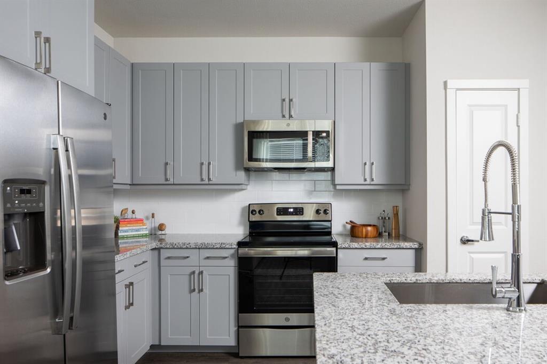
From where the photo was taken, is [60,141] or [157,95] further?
[157,95]

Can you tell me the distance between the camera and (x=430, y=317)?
3.82 ft

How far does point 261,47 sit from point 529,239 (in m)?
2.69

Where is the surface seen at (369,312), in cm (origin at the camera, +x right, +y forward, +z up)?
(29, 120, -39)

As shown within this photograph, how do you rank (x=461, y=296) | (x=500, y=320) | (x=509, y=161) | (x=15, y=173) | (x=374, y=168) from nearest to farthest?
1. (x=500, y=320)
2. (x=15, y=173)
3. (x=461, y=296)
4. (x=509, y=161)
5. (x=374, y=168)

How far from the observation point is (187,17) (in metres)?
3.27

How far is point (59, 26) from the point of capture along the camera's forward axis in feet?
6.08

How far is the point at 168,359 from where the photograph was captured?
10.1ft

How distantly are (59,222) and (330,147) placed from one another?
7.16ft

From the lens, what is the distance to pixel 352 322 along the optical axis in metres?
1.11

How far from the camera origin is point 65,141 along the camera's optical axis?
1.60m

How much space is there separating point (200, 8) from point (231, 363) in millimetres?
2737

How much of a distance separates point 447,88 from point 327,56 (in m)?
1.21

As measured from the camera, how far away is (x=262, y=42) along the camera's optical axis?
368 cm

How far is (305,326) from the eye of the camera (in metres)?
3.06

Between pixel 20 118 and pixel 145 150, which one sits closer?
pixel 20 118

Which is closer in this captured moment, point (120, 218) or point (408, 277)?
point (408, 277)

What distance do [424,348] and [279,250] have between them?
2.14 metres

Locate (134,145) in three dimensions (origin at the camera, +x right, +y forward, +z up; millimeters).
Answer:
(-1180, 3387, 307)

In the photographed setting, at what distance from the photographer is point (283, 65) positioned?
3.36m

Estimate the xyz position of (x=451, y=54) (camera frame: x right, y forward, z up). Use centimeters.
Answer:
(130, 291, 93)

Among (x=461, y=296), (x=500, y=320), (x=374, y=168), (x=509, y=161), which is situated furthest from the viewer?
(x=374, y=168)

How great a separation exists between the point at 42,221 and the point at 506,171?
2867 millimetres
